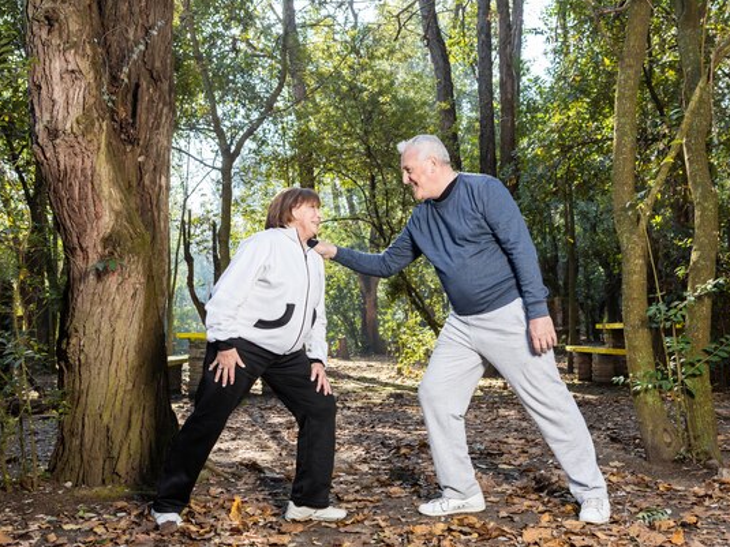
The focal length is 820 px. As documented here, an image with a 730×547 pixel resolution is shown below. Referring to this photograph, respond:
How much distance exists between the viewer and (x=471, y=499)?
15.7ft

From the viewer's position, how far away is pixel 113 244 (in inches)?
203

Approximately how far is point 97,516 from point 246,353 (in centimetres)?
142

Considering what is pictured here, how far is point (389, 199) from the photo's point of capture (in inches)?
590

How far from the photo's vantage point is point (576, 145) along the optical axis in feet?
41.9

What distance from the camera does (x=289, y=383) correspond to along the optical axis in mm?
4663

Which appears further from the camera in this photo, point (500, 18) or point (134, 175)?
point (500, 18)

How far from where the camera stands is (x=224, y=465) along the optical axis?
21.2 ft

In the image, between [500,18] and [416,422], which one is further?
[500,18]

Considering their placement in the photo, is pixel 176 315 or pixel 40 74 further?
pixel 176 315

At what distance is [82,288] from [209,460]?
69.2 inches

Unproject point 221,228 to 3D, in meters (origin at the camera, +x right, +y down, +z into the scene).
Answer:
(-2.78, -0.87, 16.00)

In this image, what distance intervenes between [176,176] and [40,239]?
21.2m

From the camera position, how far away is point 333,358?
1126 inches

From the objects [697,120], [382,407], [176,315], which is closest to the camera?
[697,120]

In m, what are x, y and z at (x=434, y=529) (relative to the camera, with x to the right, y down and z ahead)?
(0.38, 1.41, 4.48)

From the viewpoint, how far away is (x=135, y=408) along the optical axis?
208 inches

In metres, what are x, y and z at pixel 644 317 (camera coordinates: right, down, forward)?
(2.06, 0.32, 6.00)

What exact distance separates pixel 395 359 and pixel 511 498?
64.5ft

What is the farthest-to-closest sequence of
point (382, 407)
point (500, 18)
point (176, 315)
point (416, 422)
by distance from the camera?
point (176, 315), point (500, 18), point (382, 407), point (416, 422)

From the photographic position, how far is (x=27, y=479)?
523 cm

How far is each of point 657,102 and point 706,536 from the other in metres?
9.47

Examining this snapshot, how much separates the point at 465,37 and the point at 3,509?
13.7 metres
